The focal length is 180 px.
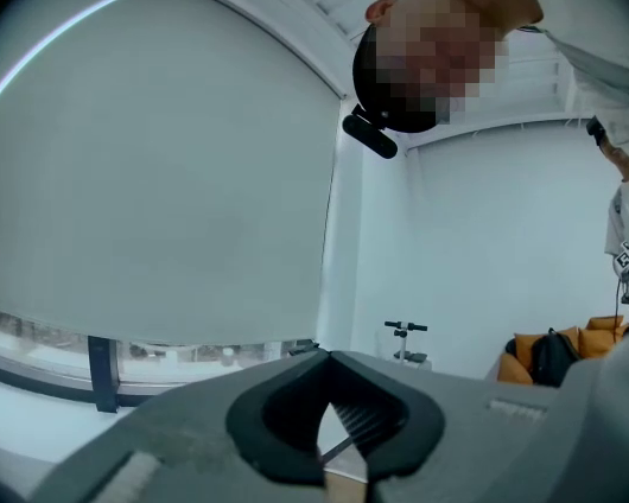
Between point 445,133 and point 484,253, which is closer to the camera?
point 484,253

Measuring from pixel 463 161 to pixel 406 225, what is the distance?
0.979 meters

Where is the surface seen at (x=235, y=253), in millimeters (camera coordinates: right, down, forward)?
(-296, 5, 641)

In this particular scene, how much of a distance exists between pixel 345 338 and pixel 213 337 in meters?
0.562

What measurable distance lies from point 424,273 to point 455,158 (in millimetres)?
1271

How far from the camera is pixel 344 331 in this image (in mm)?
783

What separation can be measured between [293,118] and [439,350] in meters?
2.008

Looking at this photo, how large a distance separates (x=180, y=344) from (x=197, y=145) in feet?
2.297

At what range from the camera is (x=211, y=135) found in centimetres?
59.1

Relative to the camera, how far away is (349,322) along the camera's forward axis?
2.568ft

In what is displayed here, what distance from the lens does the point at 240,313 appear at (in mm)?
625

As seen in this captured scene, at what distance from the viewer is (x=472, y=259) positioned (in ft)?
3.944

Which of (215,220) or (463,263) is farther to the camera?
(463,263)

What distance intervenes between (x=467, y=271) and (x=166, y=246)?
6.261ft

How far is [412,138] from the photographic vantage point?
1692 millimetres

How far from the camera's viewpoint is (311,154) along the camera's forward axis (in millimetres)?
980

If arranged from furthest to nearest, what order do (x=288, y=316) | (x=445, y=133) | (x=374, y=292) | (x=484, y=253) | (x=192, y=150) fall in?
1. (x=445, y=133)
2. (x=484, y=253)
3. (x=374, y=292)
4. (x=288, y=316)
5. (x=192, y=150)

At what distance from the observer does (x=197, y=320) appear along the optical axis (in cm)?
51.5

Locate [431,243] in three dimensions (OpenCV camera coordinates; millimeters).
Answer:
(1083, -80, 1474)

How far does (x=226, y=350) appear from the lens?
0.753 m

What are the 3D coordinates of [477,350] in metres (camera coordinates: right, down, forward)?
(1.296, 0.782, 0.985)

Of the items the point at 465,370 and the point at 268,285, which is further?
the point at 465,370

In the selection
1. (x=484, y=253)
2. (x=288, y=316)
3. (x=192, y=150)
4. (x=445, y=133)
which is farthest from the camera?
(x=445, y=133)
